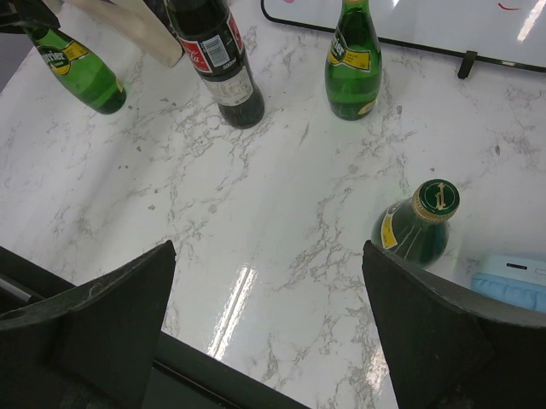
Prompt: Depth of pixel (359, 290) from the viewer?
[A] 272 mm
[B] 384 mm
Response: [B]

Prompt: What's the distance to pixel (299, 77) from the camera position?
[A] 498 mm
[B] 699 mm
[C] 981 mm
Response: [A]

Prompt: Say whether pixel (504, 250) is located less than 300 mm from the camera that shot this.
[A] Yes
[B] No
Response: [B]

Prompt: Which sits further from the lens, pixel (402, 169) or pixel (107, 131)?
[A] pixel (402, 169)
[B] pixel (107, 131)
Response: [B]

Prompt: Less than 590 mm from the camera: is that where pixel (377, 377) is?
[A] Yes
[B] No
Response: [A]

Prompt: Looking at this photo, what's the depth of pixel (512, 167)?
[A] 395 mm
[B] 690 mm
Response: [A]

Prompt: Estimate the real-world distance between pixel (359, 290) and pixel (504, 250).
[A] 166 mm
[B] 296 mm
Response: [A]

